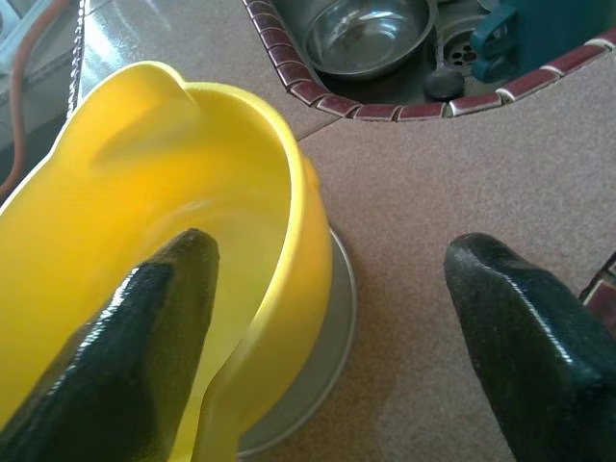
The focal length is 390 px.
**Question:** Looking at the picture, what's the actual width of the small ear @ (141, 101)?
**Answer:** 2.4 centimeters.

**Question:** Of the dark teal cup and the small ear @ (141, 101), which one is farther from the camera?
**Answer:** The dark teal cup.

